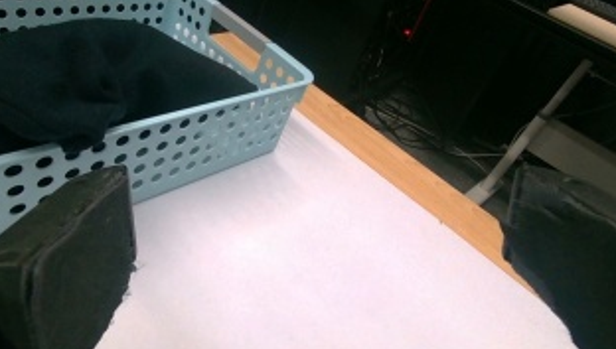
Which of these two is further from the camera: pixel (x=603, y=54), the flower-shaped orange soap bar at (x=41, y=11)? no flower-shaped orange soap bar in this image
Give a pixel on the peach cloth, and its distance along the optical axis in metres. not in view
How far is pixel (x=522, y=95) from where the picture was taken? 1.552 m
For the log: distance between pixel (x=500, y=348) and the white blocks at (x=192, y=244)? can't see any white blocks
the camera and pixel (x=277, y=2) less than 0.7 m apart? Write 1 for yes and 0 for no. 0
